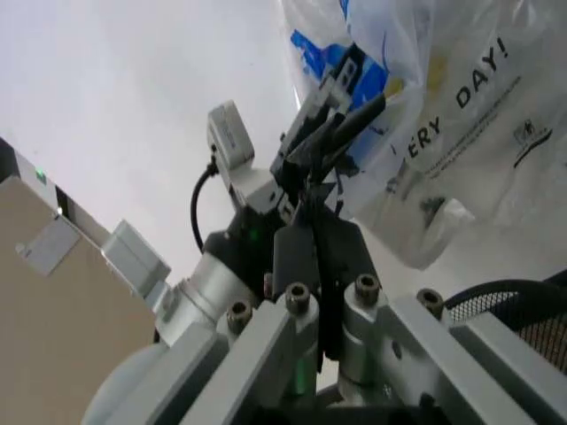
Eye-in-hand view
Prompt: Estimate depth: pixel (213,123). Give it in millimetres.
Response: 234 mm

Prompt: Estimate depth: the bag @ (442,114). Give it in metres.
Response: 0.337 m

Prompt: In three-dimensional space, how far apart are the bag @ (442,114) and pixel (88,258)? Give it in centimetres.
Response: 237.9 cm

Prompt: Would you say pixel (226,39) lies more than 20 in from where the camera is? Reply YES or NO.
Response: NO

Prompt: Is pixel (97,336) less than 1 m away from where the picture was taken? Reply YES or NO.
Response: NO

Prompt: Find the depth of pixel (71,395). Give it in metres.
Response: 1.702 m

